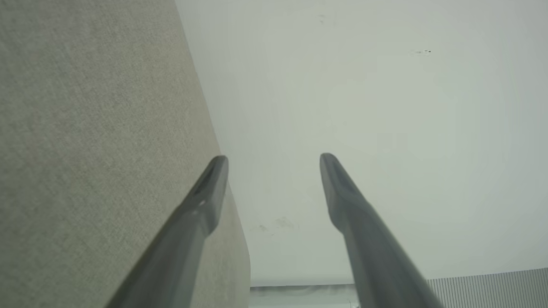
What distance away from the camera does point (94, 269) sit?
6.76 inches

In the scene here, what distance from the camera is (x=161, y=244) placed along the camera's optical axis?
2.61 inches

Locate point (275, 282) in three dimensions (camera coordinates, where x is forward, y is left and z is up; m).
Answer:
(1.189, -0.006, -0.646)

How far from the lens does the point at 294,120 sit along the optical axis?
669mm

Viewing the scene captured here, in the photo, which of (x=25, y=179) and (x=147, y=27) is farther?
(x=147, y=27)

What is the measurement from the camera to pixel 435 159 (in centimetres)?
71.2

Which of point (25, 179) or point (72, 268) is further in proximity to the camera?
point (72, 268)

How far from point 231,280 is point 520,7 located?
86.6 centimetres

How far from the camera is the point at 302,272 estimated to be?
3.674 ft

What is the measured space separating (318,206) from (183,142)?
0.676m

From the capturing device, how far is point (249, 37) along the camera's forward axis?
54.0 cm

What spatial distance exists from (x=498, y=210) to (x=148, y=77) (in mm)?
1212

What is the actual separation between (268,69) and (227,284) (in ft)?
1.588

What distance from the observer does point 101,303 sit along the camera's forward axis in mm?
176

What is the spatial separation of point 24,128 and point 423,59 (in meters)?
0.696

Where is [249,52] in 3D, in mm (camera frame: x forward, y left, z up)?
(560, 60, 249)

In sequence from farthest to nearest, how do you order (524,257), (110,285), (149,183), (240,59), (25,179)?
(524,257)
(240,59)
(149,183)
(110,285)
(25,179)

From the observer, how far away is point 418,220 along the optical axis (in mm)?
885

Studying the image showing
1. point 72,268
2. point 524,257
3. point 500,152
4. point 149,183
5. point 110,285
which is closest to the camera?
point 72,268

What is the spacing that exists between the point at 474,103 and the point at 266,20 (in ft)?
1.971

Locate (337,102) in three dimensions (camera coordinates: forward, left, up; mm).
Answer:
(631, -175, 142)

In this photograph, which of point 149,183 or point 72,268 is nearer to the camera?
point 72,268

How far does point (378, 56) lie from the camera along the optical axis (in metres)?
0.554
